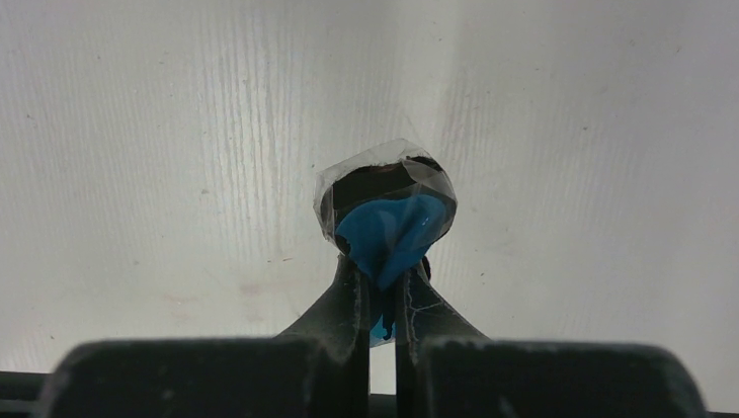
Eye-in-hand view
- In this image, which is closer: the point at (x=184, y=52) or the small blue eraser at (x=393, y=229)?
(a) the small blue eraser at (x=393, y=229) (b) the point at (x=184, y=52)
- a
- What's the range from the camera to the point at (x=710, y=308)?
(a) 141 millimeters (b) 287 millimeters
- b
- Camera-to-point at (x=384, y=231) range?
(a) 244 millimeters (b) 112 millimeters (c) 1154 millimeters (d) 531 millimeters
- b
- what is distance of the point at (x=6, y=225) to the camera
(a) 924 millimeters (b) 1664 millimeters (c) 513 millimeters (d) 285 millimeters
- d
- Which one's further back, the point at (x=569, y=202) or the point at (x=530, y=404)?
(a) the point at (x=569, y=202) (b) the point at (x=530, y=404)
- a
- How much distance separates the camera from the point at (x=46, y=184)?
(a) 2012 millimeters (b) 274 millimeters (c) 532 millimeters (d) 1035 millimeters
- b
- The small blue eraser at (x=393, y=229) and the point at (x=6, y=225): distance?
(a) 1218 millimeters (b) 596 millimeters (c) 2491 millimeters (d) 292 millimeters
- d
